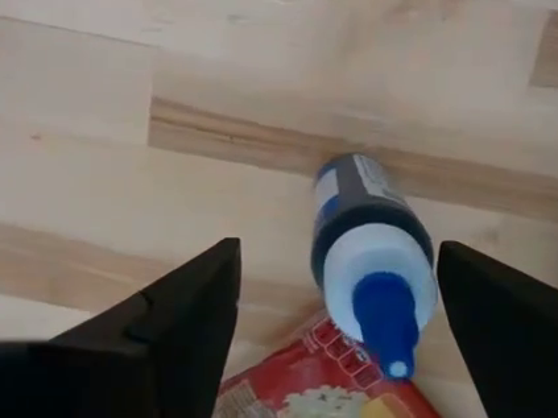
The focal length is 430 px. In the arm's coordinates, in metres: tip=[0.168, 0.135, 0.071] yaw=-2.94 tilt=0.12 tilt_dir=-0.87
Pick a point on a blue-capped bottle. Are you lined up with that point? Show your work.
Blue-capped bottle: at (372, 243)
Going straight down, the gripper lands at: (342, 258)
Gap right in the image ≈ 0.007 m
Gap up in the image ≈ 0.005 m
Image right, in the arm's axes = (cos(yaw), sin(yaw)) = (cos(-2.94), sin(-2.94)) = (-0.980, -0.200)
Image up, in the arm's axes = (-sin(yaw), cos(yaw)) = (0.200, -0.980)
Move = gap right × image right + gap up × image up = 0.007 × (-0.980, -0.200) + 0.005 × (0.200, -0.980) = (-0.006, -0.006) m
Target = tip + move = (0.168, 0.135) + (-0.006, -0.006) = (0.162, 0.129) m
Length of the move = √((-0.006)² + (-0.006)²) = 0.008 m
Lined up (within 0.02 m)? 0.008 < 0.02, so yes
